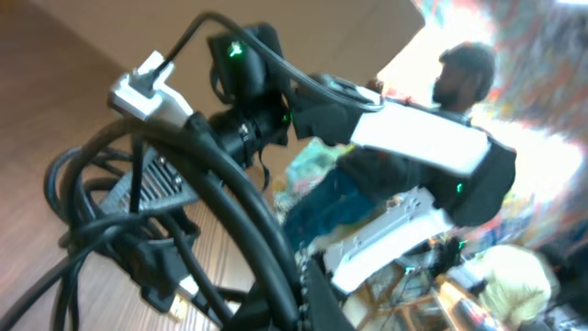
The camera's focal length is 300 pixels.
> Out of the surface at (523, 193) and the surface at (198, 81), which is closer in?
the surface at (198, 81)
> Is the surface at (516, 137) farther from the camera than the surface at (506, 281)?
yes
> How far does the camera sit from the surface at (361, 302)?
roughly 7.1 ft
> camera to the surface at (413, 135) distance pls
roughly 1.1 ft
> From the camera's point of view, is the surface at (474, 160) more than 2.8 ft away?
no
